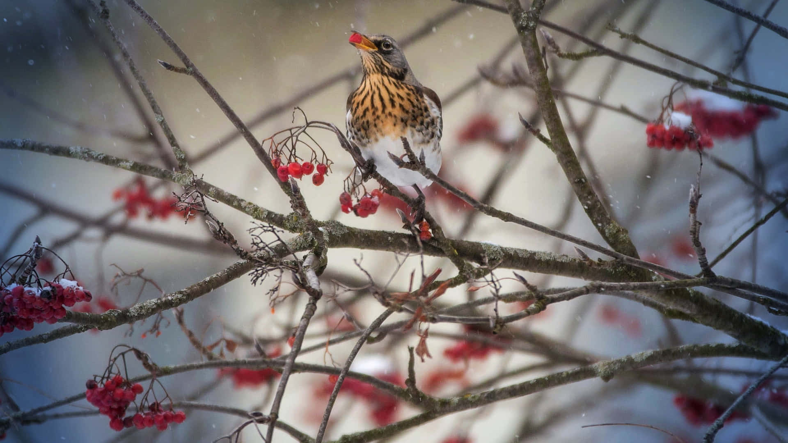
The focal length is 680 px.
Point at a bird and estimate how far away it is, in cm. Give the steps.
Pixel: (393, 112)
Edge pixels: (369, 35), (422, 203)
Span in pixels = √((422 − 369)² + (203 − 35)²) = 176 px
Actual span ≈ 14.9 cm
Distance from the camera = focal length × actual span / span in pixels = 680 × 14.9 / 176 = 57.6 cm
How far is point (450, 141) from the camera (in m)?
0.854
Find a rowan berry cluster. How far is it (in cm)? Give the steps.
Pixel: (726, 118)
Edge pixels: (674, 109), (775, 117)
Span in pixels = √((775 − 674)² + (117 − 109)²) = 101 px
Actual span ≈ 10.3 cm
Distance from the camera = focal length × actual span / span in pixels = 680 × 10.3 / 101 = 69.3 cm
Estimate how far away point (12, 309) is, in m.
0.368
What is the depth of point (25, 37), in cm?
94.6
